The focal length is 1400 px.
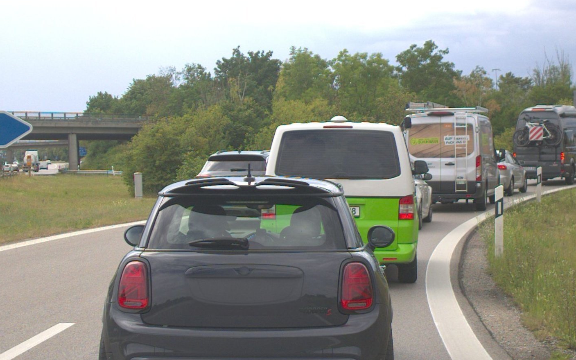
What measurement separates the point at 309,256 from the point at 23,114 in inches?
1166

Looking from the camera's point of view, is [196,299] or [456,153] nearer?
[196,299]

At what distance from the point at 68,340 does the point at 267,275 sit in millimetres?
4336

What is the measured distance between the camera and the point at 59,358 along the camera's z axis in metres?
10.7

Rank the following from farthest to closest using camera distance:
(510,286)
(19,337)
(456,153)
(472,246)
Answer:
(456,153), (472,246), (510,286), (19,337)

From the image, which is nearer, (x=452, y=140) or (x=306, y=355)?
(x=306, y=355)

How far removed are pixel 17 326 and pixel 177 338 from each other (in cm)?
526

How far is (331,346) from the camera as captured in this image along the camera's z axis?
772cm

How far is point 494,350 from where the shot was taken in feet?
36.9

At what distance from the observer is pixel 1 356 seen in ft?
35.7

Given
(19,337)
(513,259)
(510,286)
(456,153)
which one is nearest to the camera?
(19,337)

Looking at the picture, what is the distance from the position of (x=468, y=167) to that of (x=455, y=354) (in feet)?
77.0

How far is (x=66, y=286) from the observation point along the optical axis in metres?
16.5

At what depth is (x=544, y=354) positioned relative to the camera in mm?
11591

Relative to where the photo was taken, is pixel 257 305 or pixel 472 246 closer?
pixel 257 305

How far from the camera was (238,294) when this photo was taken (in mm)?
7801

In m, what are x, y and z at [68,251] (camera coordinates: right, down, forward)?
(-3.45, 1.11, 22.00)

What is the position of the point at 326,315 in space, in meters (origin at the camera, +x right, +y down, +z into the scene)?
(0.22, 0.75, 7.82)

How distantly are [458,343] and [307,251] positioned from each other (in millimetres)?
4068

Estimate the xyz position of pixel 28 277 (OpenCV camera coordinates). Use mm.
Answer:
(-3235, 1208, 17434)

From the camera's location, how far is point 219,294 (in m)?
7.91

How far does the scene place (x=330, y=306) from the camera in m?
7.83

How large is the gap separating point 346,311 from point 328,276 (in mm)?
228
